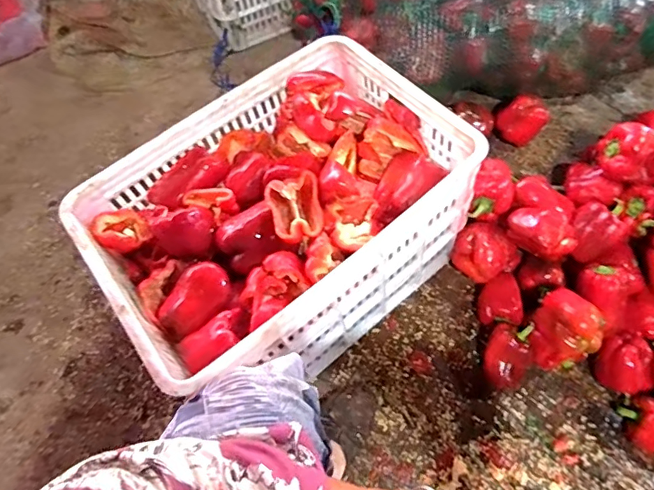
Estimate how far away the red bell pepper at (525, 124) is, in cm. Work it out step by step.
Edge pixels: (500, 139), (541, 99)
Physical size ≈ 11.6 cm
Size in the image = √((541 - 500)² + (139 - 99)²) = 57 px
Focal length ≈ 480 px
Distance = focal length · physical size / size in the image = 480 · 11.6 / 57 = 97.7 cm
